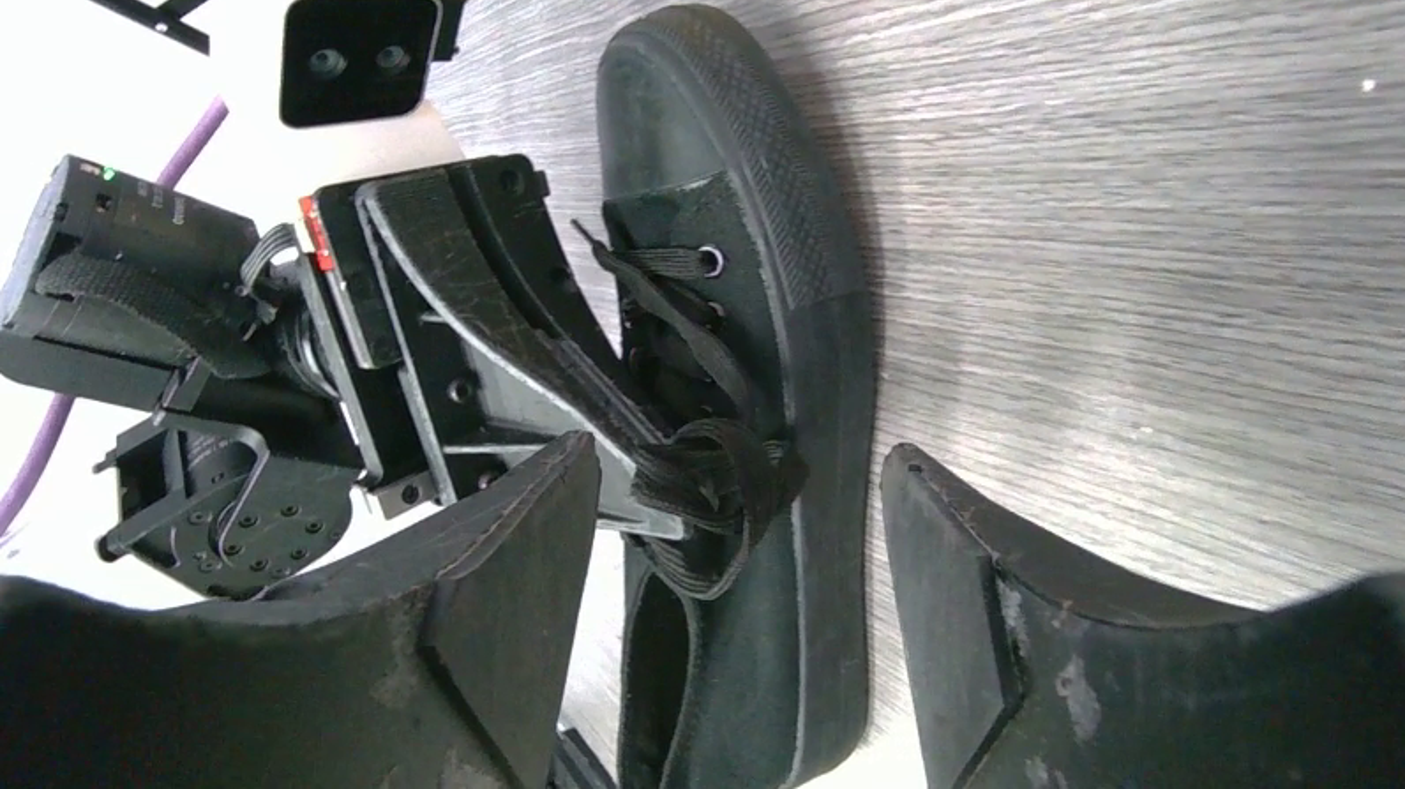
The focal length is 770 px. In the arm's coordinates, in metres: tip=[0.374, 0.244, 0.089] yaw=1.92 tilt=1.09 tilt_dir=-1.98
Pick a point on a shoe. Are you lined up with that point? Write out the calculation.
Shoe: pixel (795, 313)
Going straight down, the gripper lands at: (978, 399)
Error right in the image ≈ -0.038 m
Error up in the image ≈ 0.019 m
Image right, in the arm's axes = (cos(yaw), sin(yaw)) = (cos(1.92), sin(1.92)) = (-0.342, 0.940)
Image up, in the arm's axes = (-sin(yaw), cos(yaw)) = (-0.940, -0.342)
Move = error right × image right + error up × image up = -0.038 × (-0.342, 0.940) + 0.019 × (-0.940, -0.342) = (-0.005, -0.042) m
Target = tip + move = (0.374, 0.244) + (-0.005, -0.042) = (0.369, 0.202) m
Length of the move = √((-0.005)² + (-0.042)²) = 0.042 m
Lined up (within 0.02 m)? 0.042 ≥ 0.02, so no
